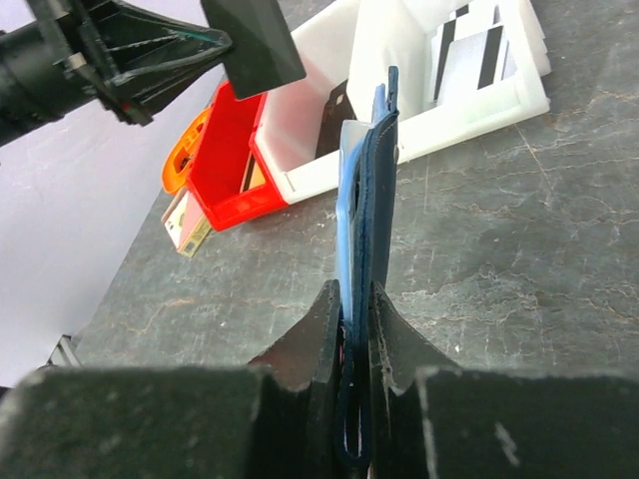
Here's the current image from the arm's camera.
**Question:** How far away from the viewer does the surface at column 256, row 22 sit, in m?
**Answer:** 0.305 metres

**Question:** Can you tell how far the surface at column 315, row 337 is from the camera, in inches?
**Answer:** 3.7 inches

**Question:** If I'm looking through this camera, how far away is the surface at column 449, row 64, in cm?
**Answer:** 35.5 centimetres

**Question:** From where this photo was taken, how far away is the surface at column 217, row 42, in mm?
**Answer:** 308 millimetres

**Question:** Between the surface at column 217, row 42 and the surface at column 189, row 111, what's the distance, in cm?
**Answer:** 57.1 centimetres

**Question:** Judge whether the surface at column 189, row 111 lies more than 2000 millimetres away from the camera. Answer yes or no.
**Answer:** no

